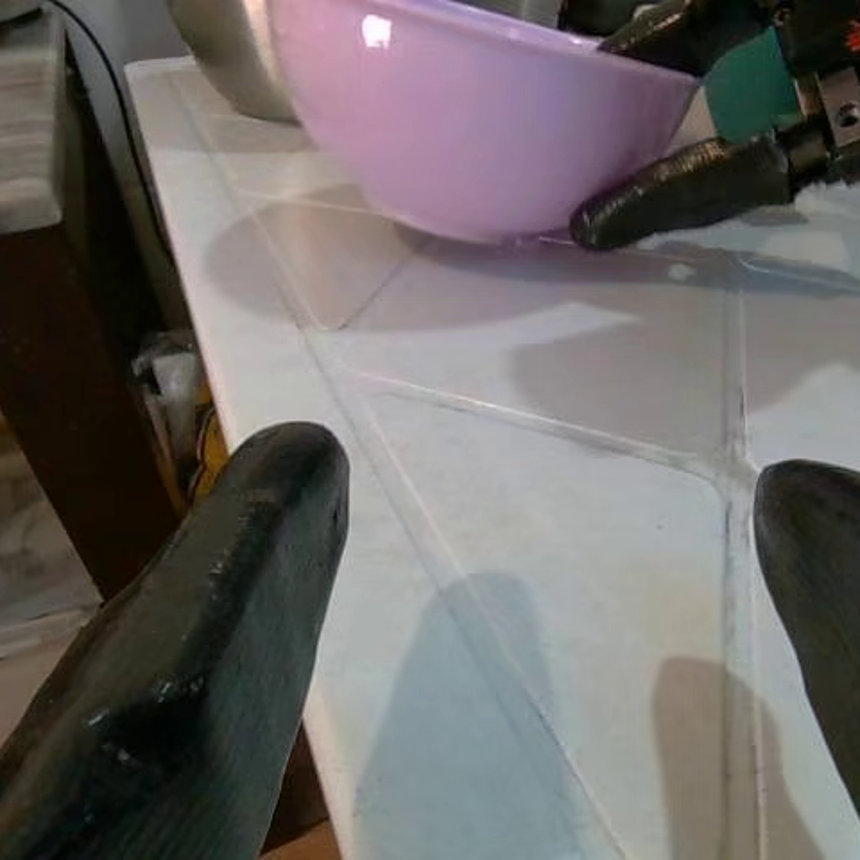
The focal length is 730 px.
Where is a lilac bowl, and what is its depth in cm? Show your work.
Position in the image: (473, 120)
Edge pixels: (283, 71), (629, 170)
Apparent size = sqrt((629 - 283)**2 + (170 - 71)**2) = 360 px
Real size ~ 10.6 cm
Depth = focal length * real size / apparent size = 730 * 10.6 / 360 = 21.5 cm
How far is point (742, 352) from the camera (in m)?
0.200
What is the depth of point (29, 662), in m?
0.717
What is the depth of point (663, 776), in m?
0.105
